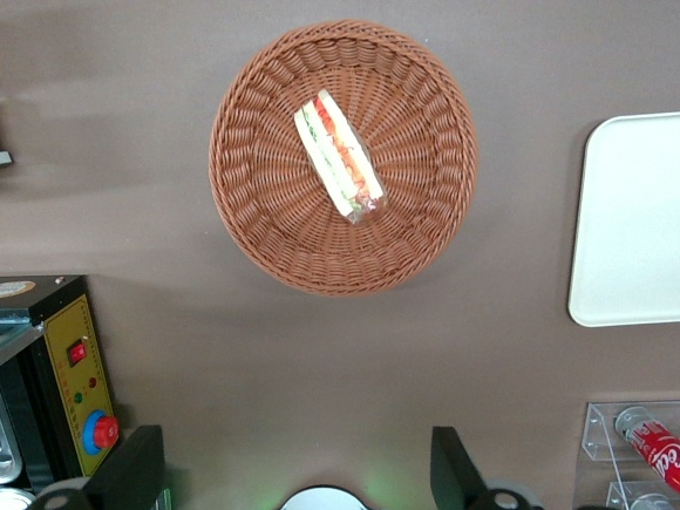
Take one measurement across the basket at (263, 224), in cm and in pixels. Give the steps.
True span ≈ 29.0 cm
Opposite edges: (209, 157), (476, 157)
Span in pixels = 476 - 209 = 267 px
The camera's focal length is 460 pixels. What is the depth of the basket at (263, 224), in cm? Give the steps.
Depth = focal length × true span / span in pixels = 460 × 29.0 / 267 = 50.0 cm
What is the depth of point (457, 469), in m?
0.119
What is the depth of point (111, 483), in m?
0.114
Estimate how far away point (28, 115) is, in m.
0.536
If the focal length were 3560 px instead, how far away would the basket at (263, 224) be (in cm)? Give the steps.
Depth = focal length × true span / span in pixels = 3560 × 29.0 / 267 = 386.7 cm
